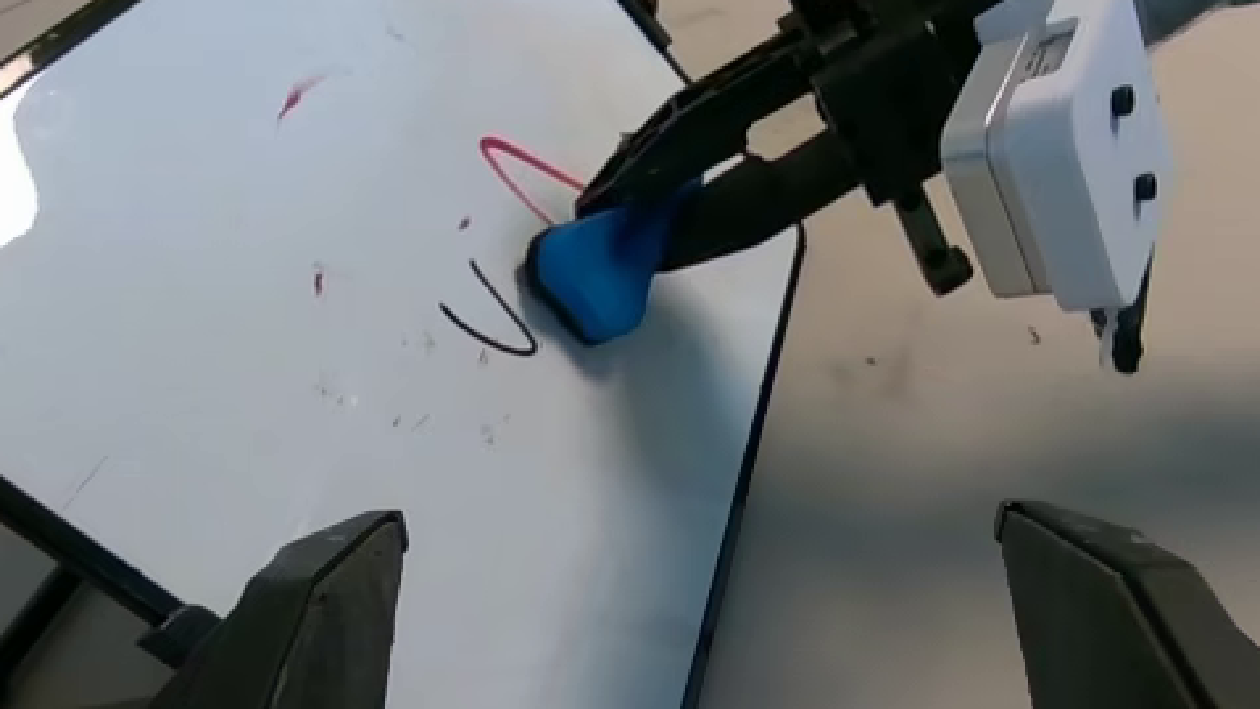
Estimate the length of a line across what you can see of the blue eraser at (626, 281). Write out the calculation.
True size ≈ 3.0 cm
Edges: (605, 212), (639, 320)
Size in the image = √((639 − 605)² + (320 − 212)²) = 113 px
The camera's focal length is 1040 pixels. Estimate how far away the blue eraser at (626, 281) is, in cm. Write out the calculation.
Depth = focal length × true size ÷ size in the image = 1040 × 3.0 ÷ 113 = 27.6 cm
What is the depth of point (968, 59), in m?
0.242
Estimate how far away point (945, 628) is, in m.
0.292
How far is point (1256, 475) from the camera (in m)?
0.357
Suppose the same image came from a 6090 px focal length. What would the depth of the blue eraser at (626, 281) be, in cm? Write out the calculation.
Depth = focal length × true size ÷ size in the image = 6090 × 3.0 ÷ 113 = 161.7 cm
